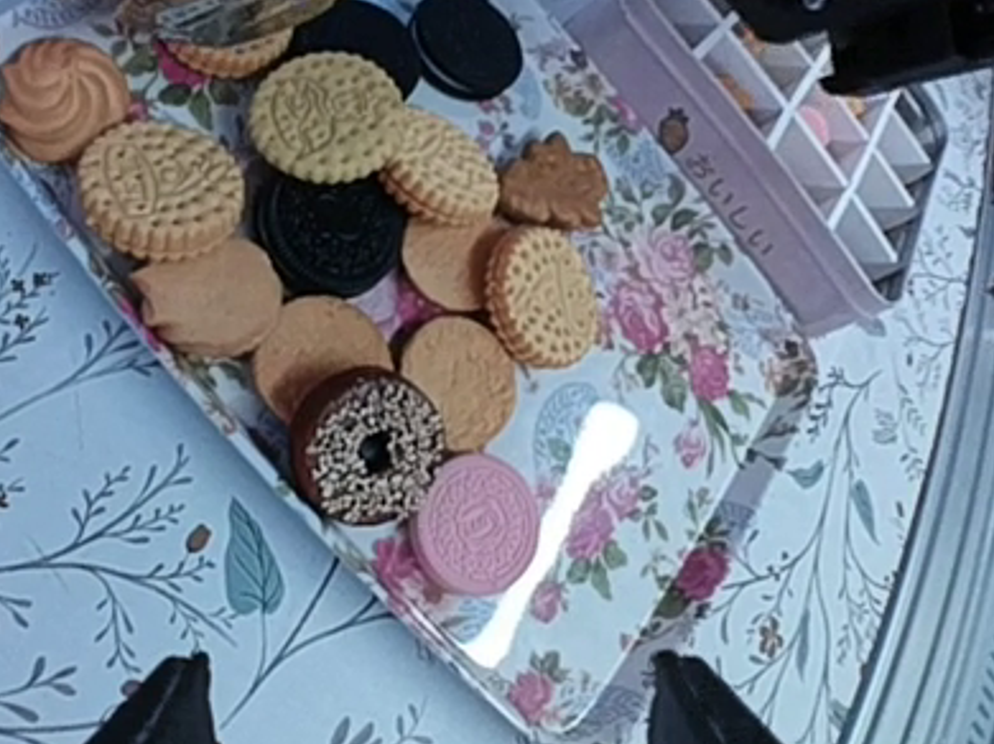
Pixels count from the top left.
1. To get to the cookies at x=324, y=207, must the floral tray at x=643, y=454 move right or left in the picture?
left
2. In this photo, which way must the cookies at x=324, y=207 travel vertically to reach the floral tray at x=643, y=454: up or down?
down
